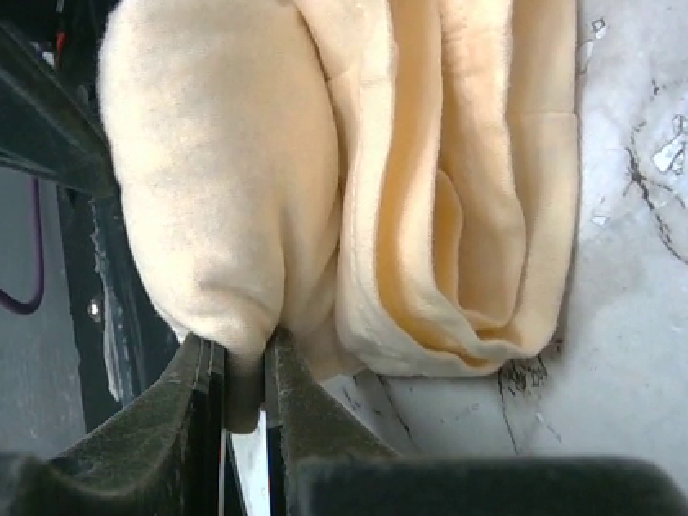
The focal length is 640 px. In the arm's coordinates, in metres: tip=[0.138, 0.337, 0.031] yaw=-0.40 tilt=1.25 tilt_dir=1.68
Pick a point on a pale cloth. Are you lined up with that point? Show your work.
Pale cloth: at (342, 136)
Spot straight below the gripper: (333, 340)
Gap right in the picture ~ 0.027 m
Gap up in the picture ~ 0.043 m
Picture right, in the arm's axes = (cos(yaw), sin(yaw)) = (cos(-0.40), sin(-0.40)) = (0.921, -0.389)
Picture up, in the arm's axes = (-sin(yaw), cos(yaw)) = (0.389, 0.921)
Move = gap right * picture right + gap up * picture up = 0.027 * (0.921, -0.389) + 0.043 * (0.389, 0.921) = (0.042, 0.029) m
Goal = tip + move = (0.138, 0.337) + (0.042, 0.029) = (0.180, 0.366) m
Length of the move = sqrt(0.042**2 + 0.029**2) = 0.051 m
Lined up (within 0.02 m)? 0.051 >= 0.02, so no
